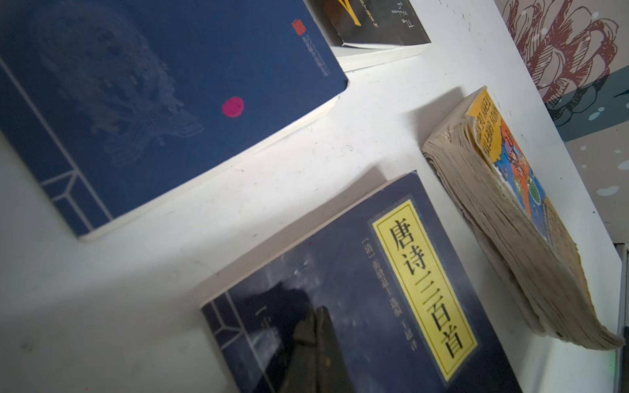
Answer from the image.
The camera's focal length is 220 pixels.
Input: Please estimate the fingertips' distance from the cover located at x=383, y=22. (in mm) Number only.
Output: 206
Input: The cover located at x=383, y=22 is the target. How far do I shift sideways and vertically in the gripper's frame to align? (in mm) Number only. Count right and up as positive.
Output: (57, 124)
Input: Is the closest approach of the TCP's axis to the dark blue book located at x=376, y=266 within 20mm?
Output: no
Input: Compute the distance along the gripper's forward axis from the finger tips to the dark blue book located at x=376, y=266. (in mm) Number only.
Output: 22
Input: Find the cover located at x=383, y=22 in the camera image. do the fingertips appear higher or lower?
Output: lower
